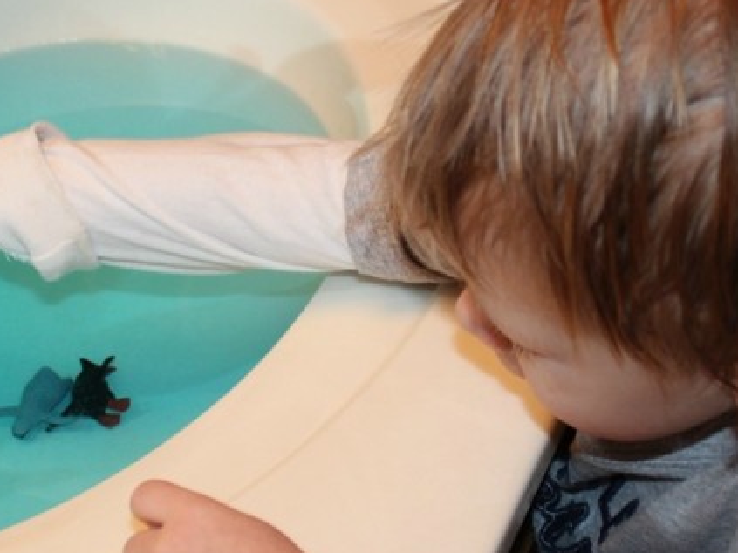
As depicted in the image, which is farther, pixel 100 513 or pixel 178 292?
pixel 178 292

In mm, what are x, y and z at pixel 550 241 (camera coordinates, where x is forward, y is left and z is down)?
(529, -62, -12)

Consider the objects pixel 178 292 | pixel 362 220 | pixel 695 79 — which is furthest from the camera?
pixel 178 292

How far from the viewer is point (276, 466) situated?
0.59 m

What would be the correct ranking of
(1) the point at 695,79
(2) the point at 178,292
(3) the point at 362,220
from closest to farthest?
(1) the point at 695,79, (3) the point at 362,220, (2) the point at 178,292

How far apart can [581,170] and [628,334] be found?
7 cm

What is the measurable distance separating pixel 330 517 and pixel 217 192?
202mm

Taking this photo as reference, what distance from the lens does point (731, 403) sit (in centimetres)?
62

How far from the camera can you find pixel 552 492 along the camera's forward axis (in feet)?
2.54

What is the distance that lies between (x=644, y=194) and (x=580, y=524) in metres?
0.29

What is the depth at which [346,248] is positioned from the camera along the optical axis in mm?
685

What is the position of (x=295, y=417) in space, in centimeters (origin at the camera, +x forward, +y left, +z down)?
(62, 3, 6)

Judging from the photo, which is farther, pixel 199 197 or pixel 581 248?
pixel 199 197

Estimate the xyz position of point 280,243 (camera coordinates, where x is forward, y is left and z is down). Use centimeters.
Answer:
(71, 4, -2)

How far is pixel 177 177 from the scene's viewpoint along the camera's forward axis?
71 centimetres

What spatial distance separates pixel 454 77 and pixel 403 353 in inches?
5.5

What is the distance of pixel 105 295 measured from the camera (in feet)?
2.67

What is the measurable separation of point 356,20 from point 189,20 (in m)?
0.13

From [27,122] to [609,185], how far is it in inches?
18.8

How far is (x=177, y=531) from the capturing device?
0.53 m

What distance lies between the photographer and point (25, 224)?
710 mm

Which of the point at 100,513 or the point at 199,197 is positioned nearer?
the point at 100,513

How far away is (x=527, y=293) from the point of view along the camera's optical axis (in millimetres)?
554
